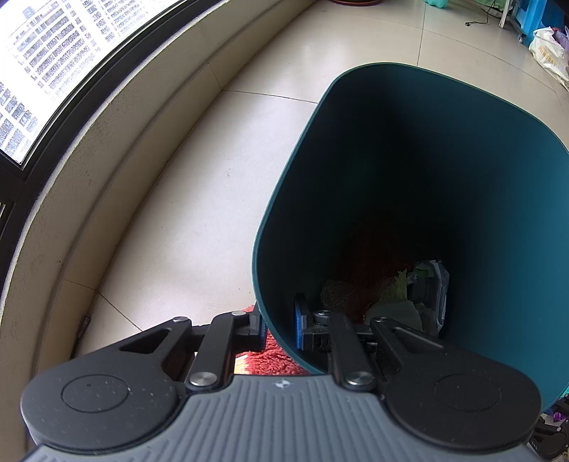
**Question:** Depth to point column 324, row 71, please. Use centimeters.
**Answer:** about 58.5 centimeters

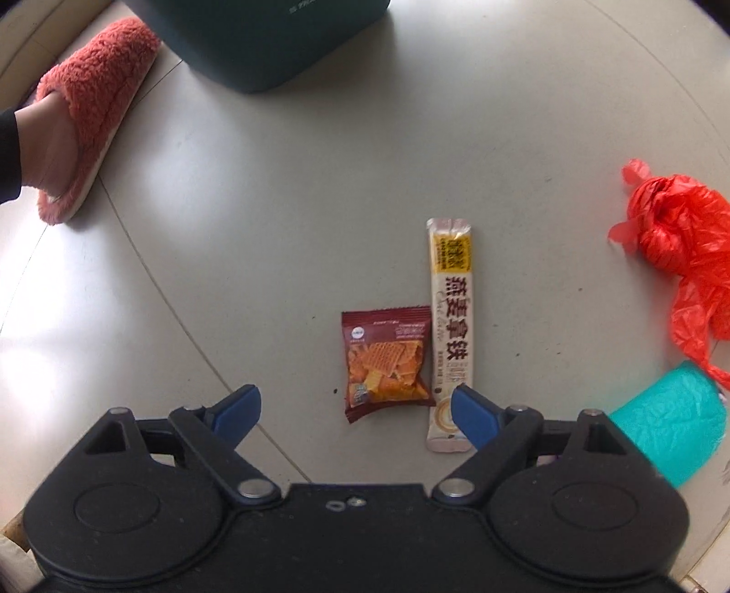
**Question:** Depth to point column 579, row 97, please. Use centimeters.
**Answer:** about 20.8 centimeters

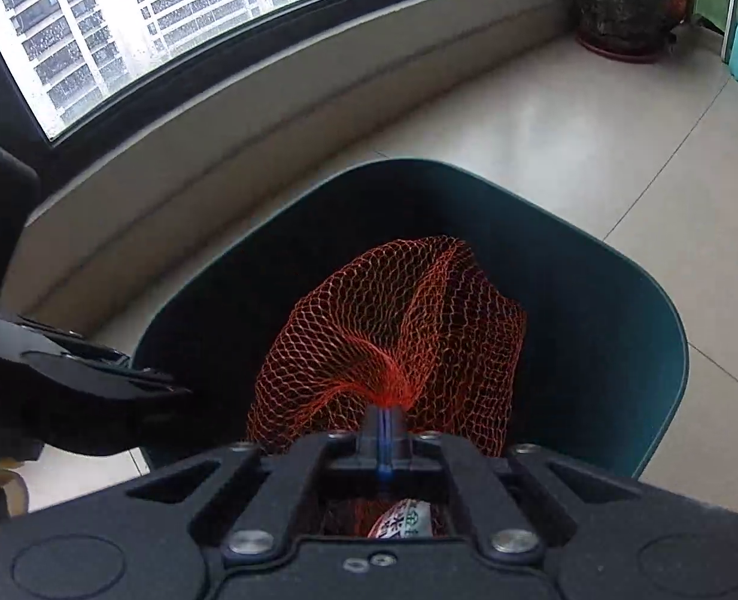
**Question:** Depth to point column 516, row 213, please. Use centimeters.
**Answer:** about 23.9 centimeters

